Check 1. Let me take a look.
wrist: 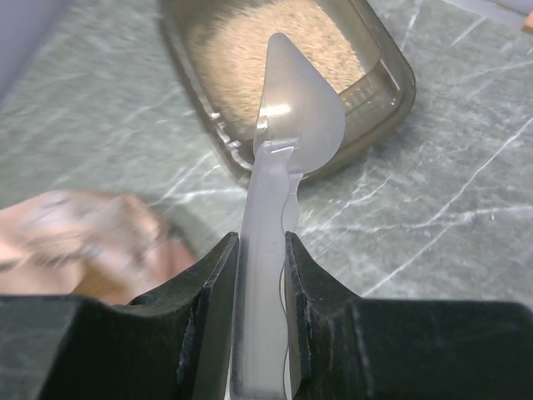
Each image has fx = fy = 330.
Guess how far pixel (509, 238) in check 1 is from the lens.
41.2 cm.
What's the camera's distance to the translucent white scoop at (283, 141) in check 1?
17.4 cm.
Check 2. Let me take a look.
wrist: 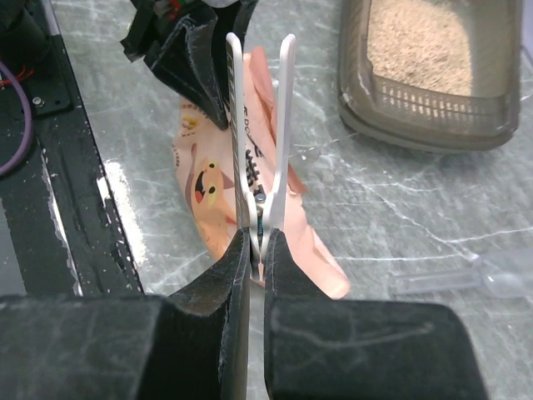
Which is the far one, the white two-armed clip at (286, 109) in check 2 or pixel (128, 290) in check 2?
Pixel (128, 290) in check 2.
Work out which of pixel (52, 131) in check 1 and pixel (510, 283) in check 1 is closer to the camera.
Pixel (510, 283) in check 1.
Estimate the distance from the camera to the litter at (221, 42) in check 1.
51.2 cm.
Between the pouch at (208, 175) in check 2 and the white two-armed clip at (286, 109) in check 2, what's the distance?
19.5 cm.
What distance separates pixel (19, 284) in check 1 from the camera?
26.1 cm.
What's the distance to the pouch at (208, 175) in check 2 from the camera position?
31.3 cm.
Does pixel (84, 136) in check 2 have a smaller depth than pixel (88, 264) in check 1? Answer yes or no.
No.
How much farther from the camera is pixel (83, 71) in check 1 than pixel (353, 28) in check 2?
11.7 cm.
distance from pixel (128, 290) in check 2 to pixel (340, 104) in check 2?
35.4 cm.
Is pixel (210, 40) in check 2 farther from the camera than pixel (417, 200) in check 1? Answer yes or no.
No.
